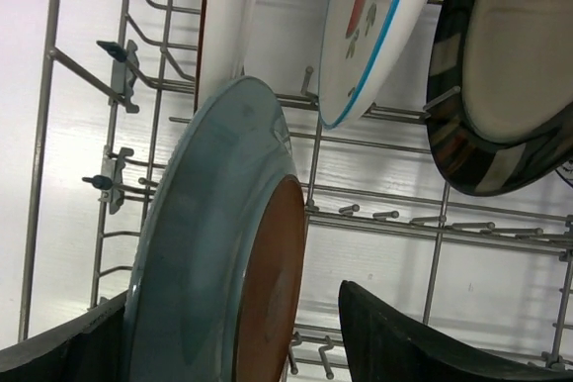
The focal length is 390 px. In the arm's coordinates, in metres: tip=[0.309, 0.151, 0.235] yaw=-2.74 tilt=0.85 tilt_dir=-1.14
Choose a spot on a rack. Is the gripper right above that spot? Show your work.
Rack: at (547, 238)
Where the gripper would land: (245, 290)
Offset right in the image ≈ 0.246 m
Offset up in the image ≈ 0.015 m
Image right, in the arm's axes = (cos(yaw), sin(yaw)) = (cos(-2.74), sin(-2.74)) = (-0.920, -0.391)
Image up, in the arm's axes = (-sin(yaw), cos(yaw)) = (0.391, -0.920)
Move = offset right × image right + offset up × image up = 0.246 × (-0.920, -0.391) + 0.015 × (0.391, -0.920) = (-0.220, -0.110) m
Target = tip + move = (0.309, 0.151) + (-0.220, -0.110) = (0.089, 0.041) m
Length of the move = √((-0.220)² + (-0.110)²) = 0.246 m
Lined up (within 0.02 m)? 0.246 ≥ 0.02, so no
